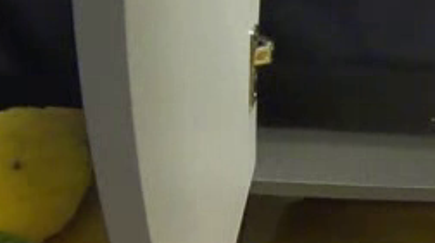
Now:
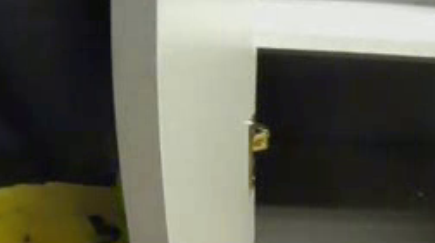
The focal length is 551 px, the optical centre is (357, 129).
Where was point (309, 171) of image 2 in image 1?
[316, 91]
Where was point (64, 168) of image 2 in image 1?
[61, 92]
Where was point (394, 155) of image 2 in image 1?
[407, 82]
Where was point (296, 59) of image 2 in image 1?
out of view
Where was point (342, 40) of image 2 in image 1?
out of view
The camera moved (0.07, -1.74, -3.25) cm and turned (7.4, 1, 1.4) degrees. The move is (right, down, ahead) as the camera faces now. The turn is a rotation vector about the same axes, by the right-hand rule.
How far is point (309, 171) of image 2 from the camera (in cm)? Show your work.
In image 1: (316, 91)
Lens distortion: too large to triangulate
Depth: about 60.5 cm
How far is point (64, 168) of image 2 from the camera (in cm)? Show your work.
In image 1: (61, 92)
Lens distortion: too large to triangulate
Depth: about 77.8 cm
